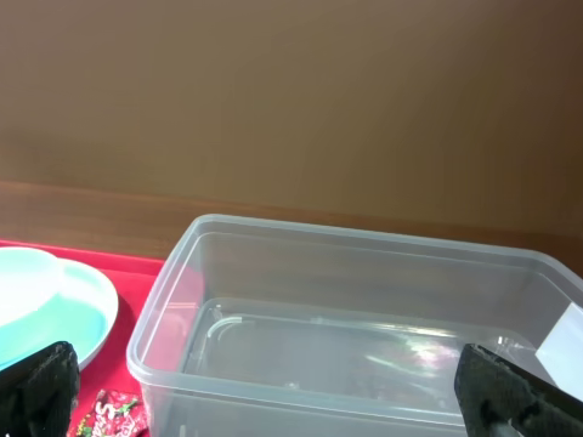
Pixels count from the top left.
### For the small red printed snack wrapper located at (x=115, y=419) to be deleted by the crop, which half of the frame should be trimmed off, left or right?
left

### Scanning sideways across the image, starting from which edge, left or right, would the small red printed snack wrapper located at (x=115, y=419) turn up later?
right

